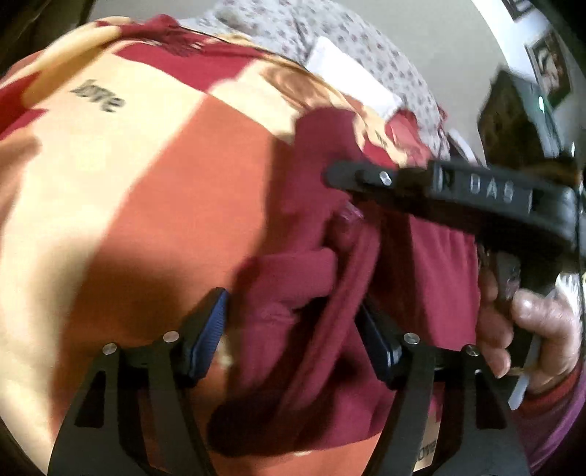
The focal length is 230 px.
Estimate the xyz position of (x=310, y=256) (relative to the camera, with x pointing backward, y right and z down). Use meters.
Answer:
(-0.110, 0.010, 0.008)

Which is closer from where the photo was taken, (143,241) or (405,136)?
(143,241)

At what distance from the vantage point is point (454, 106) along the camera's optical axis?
927 millimetres

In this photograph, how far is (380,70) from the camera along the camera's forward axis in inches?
25.91

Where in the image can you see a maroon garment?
[432,275]

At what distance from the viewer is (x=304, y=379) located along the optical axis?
86 millimetres

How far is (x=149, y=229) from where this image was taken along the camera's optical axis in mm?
98

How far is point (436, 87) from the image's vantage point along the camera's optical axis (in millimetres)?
834

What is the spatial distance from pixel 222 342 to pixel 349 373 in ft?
0.239

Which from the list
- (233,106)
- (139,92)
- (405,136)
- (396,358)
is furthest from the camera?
(405,136)

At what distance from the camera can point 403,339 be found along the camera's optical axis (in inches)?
2.92

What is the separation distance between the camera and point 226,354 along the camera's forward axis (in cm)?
10.0

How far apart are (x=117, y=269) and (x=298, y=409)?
0.103m

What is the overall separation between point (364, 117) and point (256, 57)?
30.5 cm

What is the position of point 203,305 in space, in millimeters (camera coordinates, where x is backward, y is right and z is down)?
(-94, -39, 30)

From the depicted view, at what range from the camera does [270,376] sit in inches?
3.81

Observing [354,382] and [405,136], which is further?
[405,136]

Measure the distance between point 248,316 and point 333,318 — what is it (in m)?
0.040
